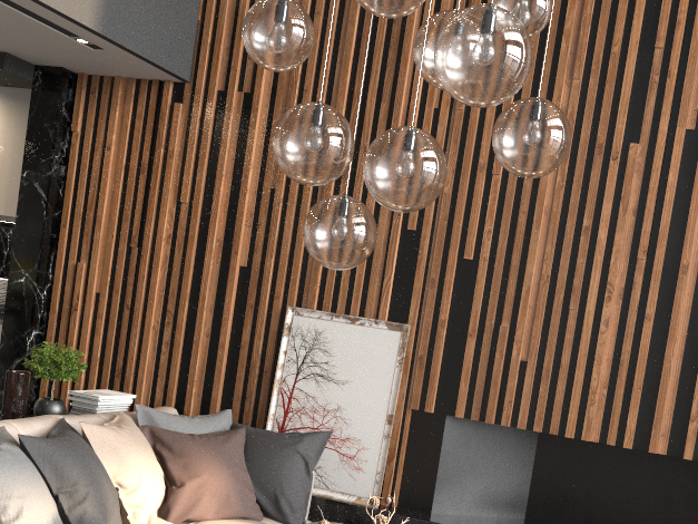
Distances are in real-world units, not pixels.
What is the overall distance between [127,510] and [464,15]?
2.78 metres

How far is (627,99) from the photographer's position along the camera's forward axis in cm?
496

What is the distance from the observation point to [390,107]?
544 cm

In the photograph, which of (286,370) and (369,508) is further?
(286,370)

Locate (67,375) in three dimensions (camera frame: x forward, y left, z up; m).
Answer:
(4.86, 1.39, -0.56)

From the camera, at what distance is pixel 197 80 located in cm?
584

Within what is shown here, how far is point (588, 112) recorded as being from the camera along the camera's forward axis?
5.03 meters

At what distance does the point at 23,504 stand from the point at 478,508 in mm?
2602

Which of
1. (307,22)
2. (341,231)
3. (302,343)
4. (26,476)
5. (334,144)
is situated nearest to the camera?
(307,22)

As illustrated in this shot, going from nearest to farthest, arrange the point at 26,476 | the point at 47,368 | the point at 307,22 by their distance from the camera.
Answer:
the point at 307,22, the point at 26,476, the point at 47,368

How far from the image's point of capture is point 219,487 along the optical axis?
464 centimetres

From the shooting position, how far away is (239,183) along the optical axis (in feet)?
18.8

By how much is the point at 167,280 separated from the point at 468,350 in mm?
1870

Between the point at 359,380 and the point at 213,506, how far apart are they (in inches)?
43.5

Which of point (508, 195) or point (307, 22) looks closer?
point (307, 22)

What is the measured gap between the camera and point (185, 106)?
232 inches

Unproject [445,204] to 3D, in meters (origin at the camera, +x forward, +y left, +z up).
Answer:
(5.25, -0.52, 0.30)

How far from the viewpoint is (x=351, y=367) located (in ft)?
17.4

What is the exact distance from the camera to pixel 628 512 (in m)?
5.18

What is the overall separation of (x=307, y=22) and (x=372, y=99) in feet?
9.45

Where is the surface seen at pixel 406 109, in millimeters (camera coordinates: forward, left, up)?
(5391, -316, 810)

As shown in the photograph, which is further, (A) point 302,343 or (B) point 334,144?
(A) point 302,343

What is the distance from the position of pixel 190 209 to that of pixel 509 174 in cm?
189
